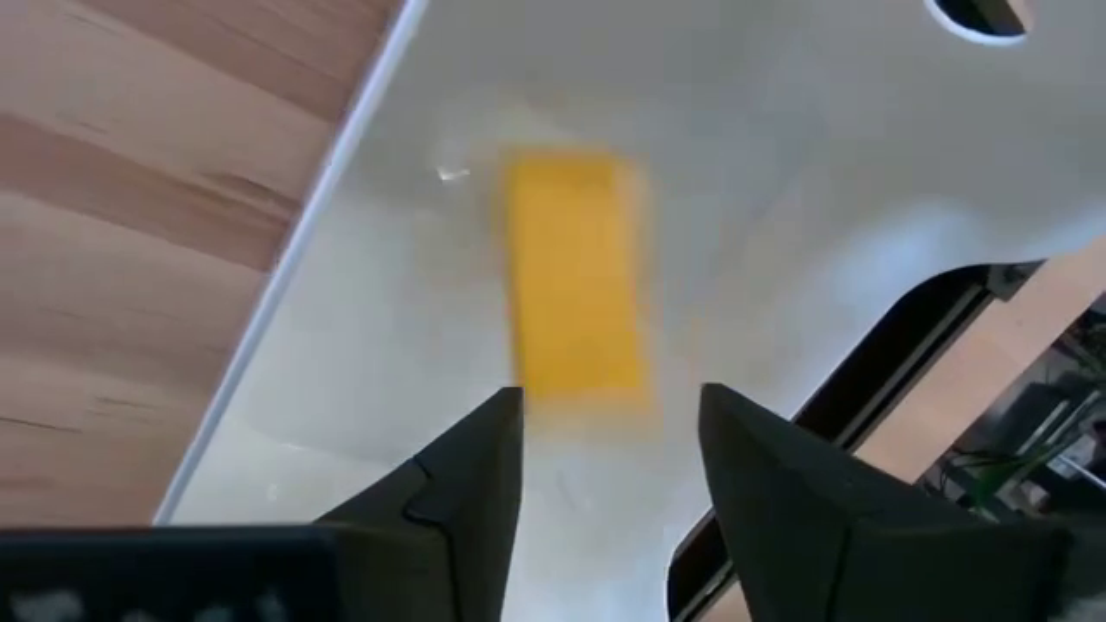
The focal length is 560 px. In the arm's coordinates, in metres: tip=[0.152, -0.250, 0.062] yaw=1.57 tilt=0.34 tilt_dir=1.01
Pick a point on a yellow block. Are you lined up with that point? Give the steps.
Yellow block: at (576, 298)
Where the gripper would land: (542, 281)
Offset right in the picture ≈ 0.009 m
Offset up in the picture ≈ -0.005 m
Picture right, in the arm's axes = (cos(yaw), sin(yaw)) = (cos(1.57), sin(1.57)) = (0.001, 1.000)
Picture up, in the arm's axes = (-sin(yaw), cos(yaw)) = (-1.000, 0.001)
Move = offset right · picture right + offset up · picture up = 0.009 · (0.001, 1.000) + (-0.005) · (-1.000, 0.001) = (0.005, 0.009) m
New position = tip + move = (0.152, -0.250) + (0.005, 0.009) = (0.157, -0.241) m
Length of the move = √(0.005² + 0.009²) = 0.010 m
Lined up (within 0.02 m)? 0.010 < 0.02, so yes
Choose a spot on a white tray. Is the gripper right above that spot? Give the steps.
White tray: at (830, 225)
Where the gripper would land: (542, 281)
Offset right in the picture ≈ 0.093 m
Offset up in the picture ≈ 0.006 m
Picture right, in the arm's axes = (cos(yaw), sin(yaw)) = (cos(1.57), sin(1.57)) = (0.001, 1.000)
Picture up, in the arm's axes = (-sin(yaw), cos(yaw)) = (-1.000, 0.001)
Move = offset right · picture right + offset up · picture up = 0.093 · (0.001, 1.000) + 0.006 · (-1.000, 0.001) = (-0.006, 0.093) m
New position = tip + move = (0.152, -0.250) + (-0.006, 0.093) = (0.146, -0.157) m
Length of the move = √((-0.006)² + 0.093²) = 0.093 m
Lined up (within 0.02 m)? 0.093 ≥ 0.02, so no
